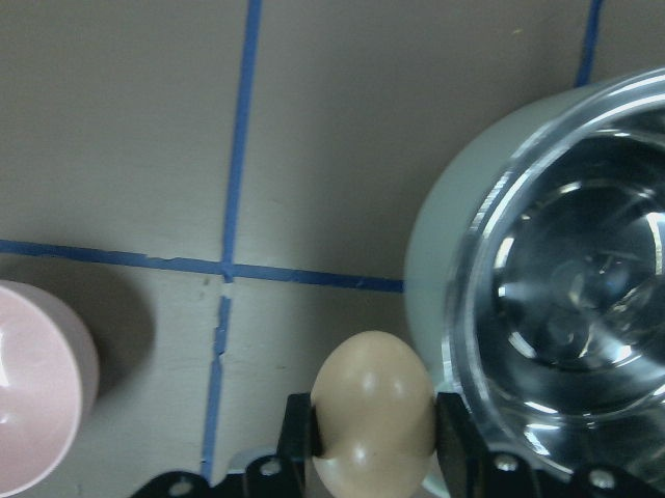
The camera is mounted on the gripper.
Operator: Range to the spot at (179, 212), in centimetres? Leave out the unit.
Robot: 36.1
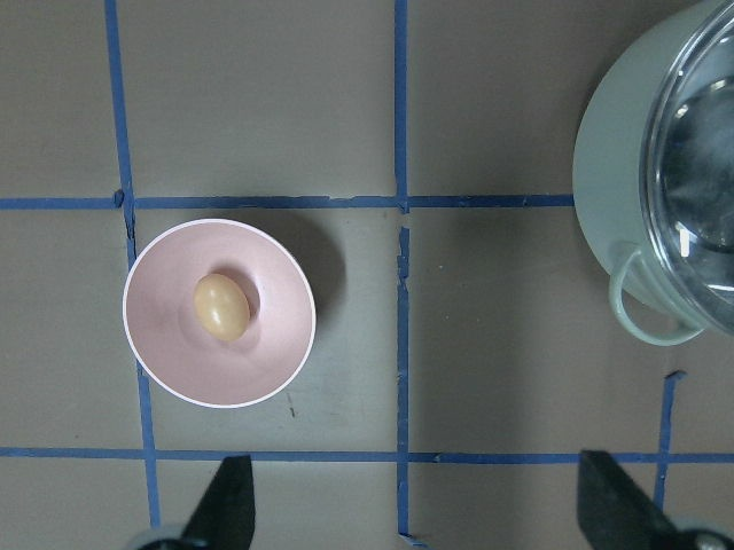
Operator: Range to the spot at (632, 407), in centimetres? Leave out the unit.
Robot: 48.0
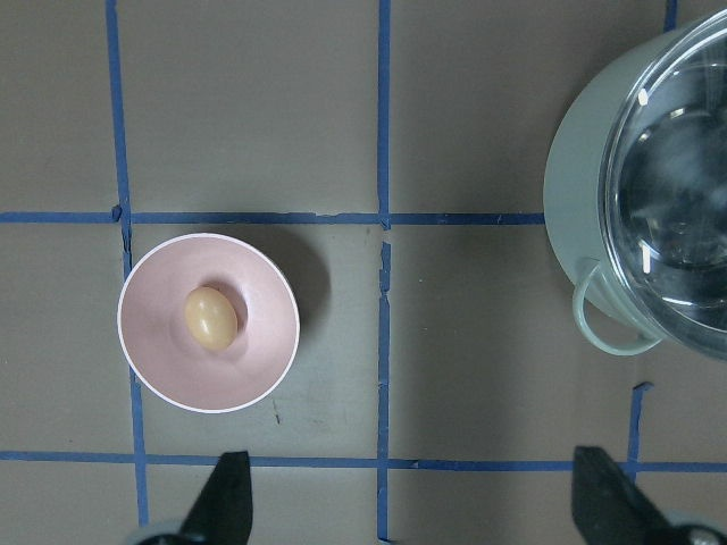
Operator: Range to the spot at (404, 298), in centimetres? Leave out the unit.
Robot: 48.7
